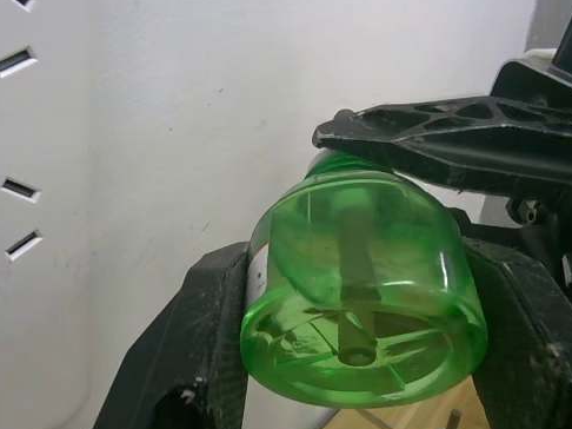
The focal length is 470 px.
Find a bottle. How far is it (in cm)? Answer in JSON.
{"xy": [364, 317], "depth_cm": 7.0}
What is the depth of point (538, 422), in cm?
6.3
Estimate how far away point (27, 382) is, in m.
0.13
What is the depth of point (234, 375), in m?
0.07
